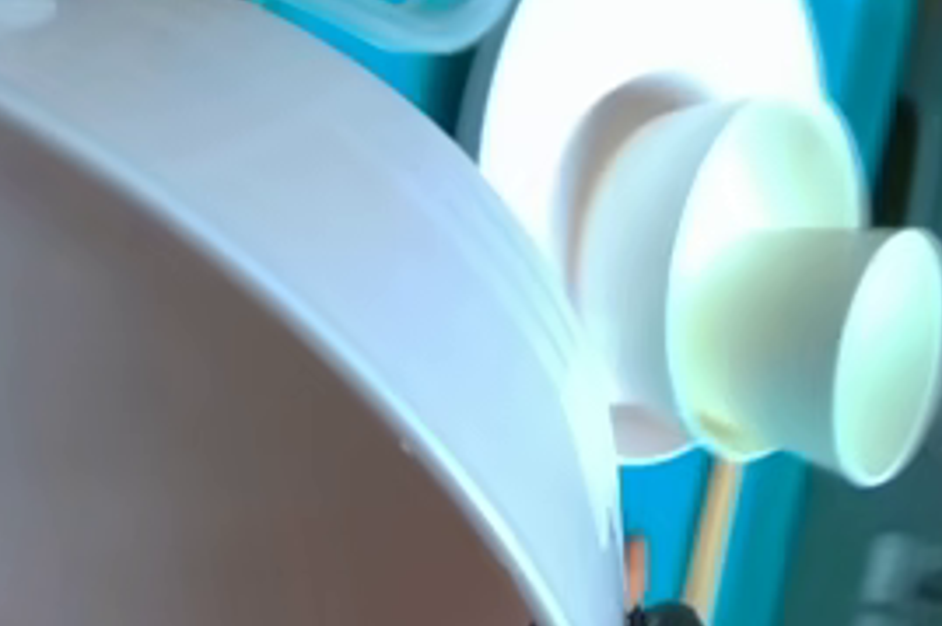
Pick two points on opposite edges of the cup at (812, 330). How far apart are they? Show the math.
Physical size ~ 6.8 cm
Endpoints: (812, 229), (812, 459)
Apparent size = 459 - 229 = 230 px
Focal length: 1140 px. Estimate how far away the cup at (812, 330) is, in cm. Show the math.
Distance = focal length * physical size / apparent size = 1140 * 6.8 / 230 = 33.7 cm
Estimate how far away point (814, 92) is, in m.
0.43
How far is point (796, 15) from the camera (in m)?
0.42
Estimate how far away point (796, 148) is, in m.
0.37
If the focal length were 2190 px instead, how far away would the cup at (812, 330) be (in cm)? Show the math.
Distance = focal length * physical size / apparent size = 2190 * 6.8 / 230 = 64.7 cm
